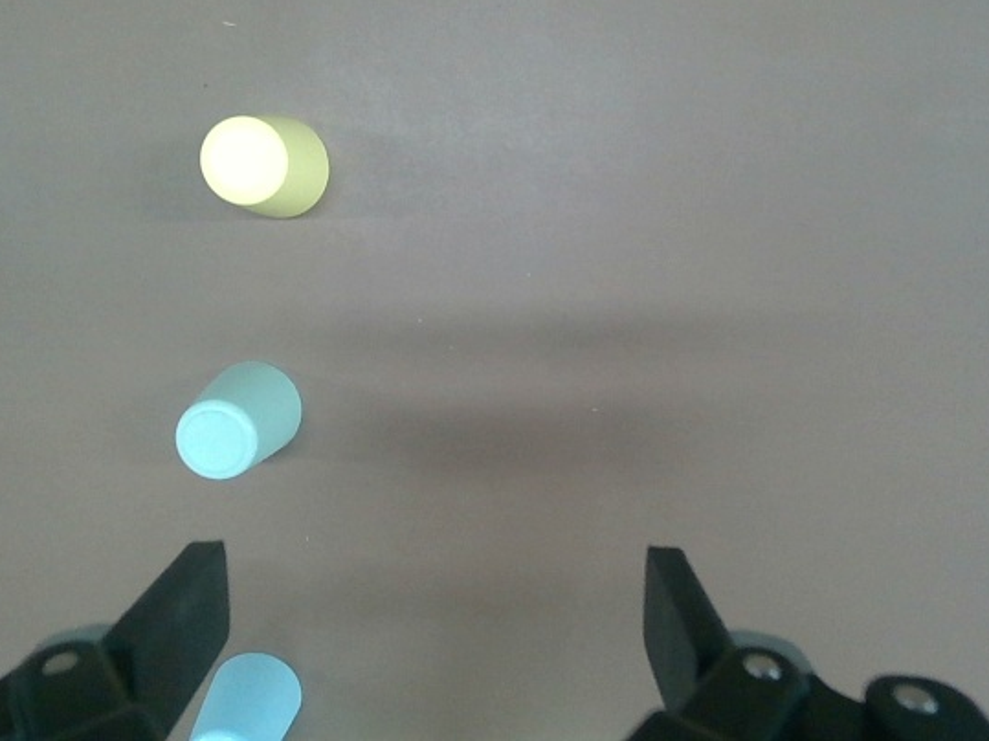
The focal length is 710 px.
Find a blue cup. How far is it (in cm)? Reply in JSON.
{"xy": [248, 703], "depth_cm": 54.1}
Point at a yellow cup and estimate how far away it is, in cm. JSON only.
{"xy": [263, 165], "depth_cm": 45.5}
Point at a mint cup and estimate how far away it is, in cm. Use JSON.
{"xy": [235, 420], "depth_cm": 47.7}
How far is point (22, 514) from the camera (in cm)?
57.2
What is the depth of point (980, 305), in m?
0.55
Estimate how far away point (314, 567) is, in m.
0.58
